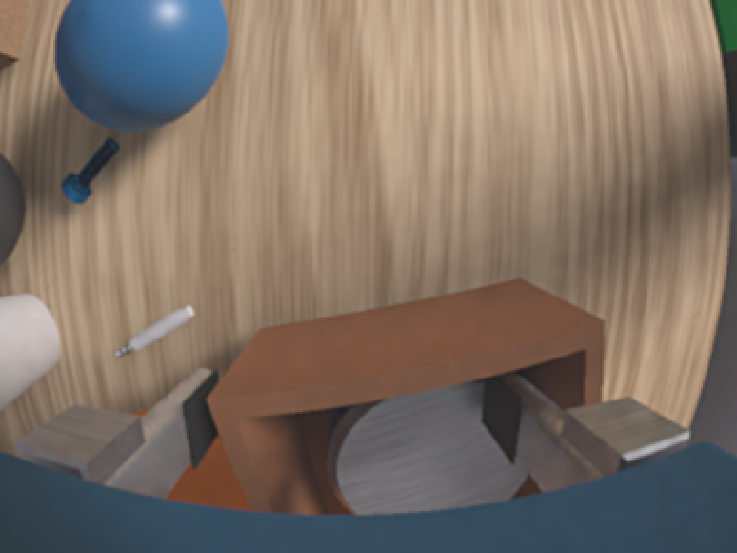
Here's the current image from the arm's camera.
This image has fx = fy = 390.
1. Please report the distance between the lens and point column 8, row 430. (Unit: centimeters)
Around 17.5 centimeters.
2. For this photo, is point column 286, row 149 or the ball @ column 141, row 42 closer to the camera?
The ball @ column 141, row 42 is nearer the lens.
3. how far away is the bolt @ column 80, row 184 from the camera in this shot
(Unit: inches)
5.4 inches or so.
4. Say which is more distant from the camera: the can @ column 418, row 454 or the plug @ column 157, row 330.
My answer is the plug.
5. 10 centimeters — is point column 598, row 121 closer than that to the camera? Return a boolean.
false
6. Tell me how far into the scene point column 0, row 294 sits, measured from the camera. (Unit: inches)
Maybe 6.2 inches.
